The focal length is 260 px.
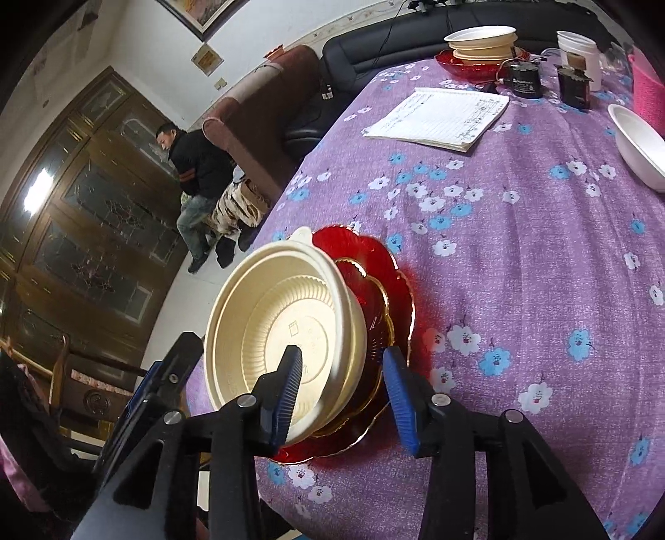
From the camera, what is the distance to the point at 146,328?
2.363 meters

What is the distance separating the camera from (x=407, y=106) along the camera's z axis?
0.348m

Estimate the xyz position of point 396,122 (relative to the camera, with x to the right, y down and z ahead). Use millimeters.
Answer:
(89, -253, 332)

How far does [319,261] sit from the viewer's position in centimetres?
14.9

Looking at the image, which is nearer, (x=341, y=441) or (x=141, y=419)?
(x=141, y=419)

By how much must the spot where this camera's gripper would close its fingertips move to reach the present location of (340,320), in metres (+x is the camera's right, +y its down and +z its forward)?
(0.000, -0.019, -0.001)

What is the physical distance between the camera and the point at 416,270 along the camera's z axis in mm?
210

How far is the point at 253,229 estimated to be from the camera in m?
1.799

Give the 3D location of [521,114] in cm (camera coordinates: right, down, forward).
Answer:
(24.9, -23.3, 22.2)

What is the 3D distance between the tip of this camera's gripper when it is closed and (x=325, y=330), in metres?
0.060

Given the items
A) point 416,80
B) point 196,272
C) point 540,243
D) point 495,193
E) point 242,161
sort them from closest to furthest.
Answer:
1. point 540,243
2. point 495,193
3. point 416,80
4. point 242,161
5. point 196,272

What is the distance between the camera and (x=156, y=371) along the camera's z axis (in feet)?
0.324

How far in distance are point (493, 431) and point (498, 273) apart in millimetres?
147

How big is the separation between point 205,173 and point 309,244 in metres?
1.929

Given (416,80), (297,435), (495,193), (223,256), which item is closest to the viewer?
(297,435)

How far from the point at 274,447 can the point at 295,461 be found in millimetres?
102

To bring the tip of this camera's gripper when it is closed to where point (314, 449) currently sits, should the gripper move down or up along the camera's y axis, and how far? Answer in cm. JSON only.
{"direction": "down", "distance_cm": 7.1}

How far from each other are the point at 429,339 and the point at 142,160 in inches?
129.39

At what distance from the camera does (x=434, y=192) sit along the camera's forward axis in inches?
9.57

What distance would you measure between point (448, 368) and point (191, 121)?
3423 millimetres

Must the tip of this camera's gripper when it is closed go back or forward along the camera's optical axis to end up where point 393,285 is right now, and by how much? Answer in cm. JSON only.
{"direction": "forward", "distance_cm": 4.8}

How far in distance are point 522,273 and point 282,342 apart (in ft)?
0.672

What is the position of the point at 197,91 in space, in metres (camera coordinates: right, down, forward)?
(-1.470, -2.004, 1.761)

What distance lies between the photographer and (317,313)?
197 millimetres

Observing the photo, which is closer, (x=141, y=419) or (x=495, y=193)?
(x=141, y=419)

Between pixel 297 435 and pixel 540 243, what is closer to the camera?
pixel 297 435

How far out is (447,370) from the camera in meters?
0.160
